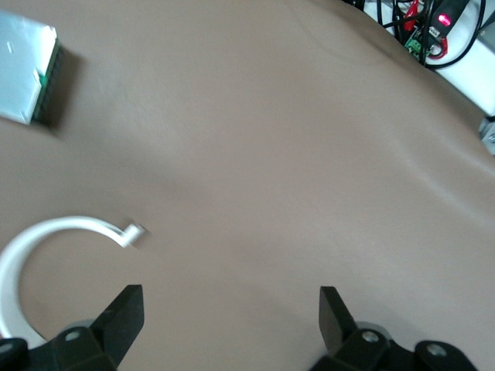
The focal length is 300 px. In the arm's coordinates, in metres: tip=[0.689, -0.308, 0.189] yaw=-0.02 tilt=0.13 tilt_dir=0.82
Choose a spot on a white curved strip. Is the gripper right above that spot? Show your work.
White curved strip: at (14, 325)
Going straight down, the gripper lands at: (228, 242)
Offset right in the picture ≈ -0.238 m
Offset up in the picture ≈ -0.083 m
Picture right, in the arm's axes = (cos(yaw), sin(yaw)) = (cos(-0.02), sin(-0.02)) = (1.000, -0.020)
Picture up, in the arm's axes = (-sin(yaw), cos(yaw)) = (0.020, 1.000)
Move = offset right · picture right + offset up · picture up = -0.238 · (1.000, -0.020) + (-0.083) · (0.020, 1.000) = (-0.240, -0.078) m
New position = tip + move = (0.689, -0.308) + (-0.240, -0.078) = (0.449, -0.386) m
Distance to move = √((-0.240)² + (-0.078)²) = 0.252 m
Lined up (within 0.02 m)? 0.252 ≥ 0.02, so no
